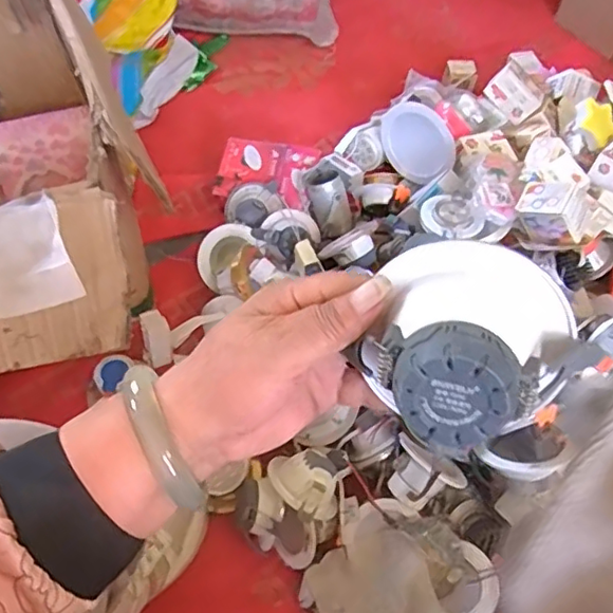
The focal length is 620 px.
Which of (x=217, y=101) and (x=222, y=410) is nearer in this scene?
(x=222, y=410)

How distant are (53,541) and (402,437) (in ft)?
1.727

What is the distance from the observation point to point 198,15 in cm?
120.6

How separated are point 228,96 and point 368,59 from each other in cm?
29.6

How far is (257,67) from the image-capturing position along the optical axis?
1.254 metres

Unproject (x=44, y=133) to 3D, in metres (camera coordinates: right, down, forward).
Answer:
(-0.365, -0.241, 0.865)

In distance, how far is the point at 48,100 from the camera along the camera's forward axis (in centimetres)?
95.5

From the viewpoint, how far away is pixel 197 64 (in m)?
1.188

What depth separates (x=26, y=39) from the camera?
83.4cm

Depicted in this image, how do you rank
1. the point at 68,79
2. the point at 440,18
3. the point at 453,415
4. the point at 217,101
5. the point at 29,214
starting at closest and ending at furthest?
the point at 453,415
the point at 29,214
the point at 68,79
the point at 217,101
the point at 440,18

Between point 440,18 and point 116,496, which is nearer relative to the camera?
point 116,496

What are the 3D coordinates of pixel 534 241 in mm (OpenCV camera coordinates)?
(307, -88, 835)

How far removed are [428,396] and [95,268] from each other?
0.440 meters

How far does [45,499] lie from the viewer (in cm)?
26.8

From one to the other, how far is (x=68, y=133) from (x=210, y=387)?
2.363ft

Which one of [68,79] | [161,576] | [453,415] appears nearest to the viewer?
[453,415]

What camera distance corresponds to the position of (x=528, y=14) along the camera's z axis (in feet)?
4.587

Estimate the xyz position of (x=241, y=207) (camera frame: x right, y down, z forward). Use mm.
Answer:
(-100, -153, 957)

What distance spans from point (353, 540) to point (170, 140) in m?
0.774

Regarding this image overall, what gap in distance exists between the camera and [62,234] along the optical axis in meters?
0.596

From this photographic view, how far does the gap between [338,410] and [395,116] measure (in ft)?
1.639

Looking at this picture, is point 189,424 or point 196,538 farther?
point 196,538

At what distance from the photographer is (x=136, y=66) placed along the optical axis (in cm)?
111.6
